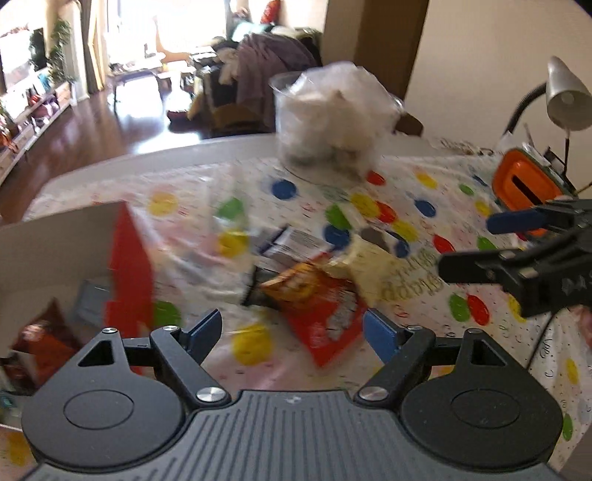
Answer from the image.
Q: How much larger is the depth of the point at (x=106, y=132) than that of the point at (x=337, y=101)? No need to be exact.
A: about 1.84 m
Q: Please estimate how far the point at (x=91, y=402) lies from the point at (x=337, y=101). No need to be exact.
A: about 0.38 m
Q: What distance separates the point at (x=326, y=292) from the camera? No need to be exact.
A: about 0.26 m
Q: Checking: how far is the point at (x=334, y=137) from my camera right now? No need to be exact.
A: about 0.40 m
